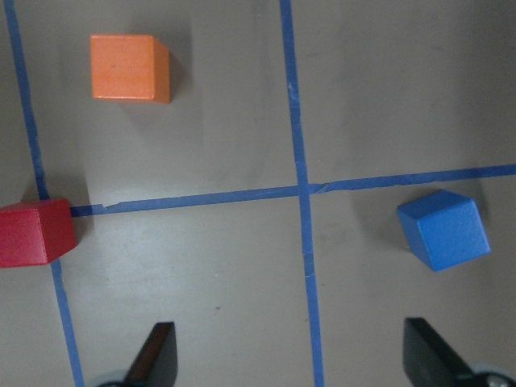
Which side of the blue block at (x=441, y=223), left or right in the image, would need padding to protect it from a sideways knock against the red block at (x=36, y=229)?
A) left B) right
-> A
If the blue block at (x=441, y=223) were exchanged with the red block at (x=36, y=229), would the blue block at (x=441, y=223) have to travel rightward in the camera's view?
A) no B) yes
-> A
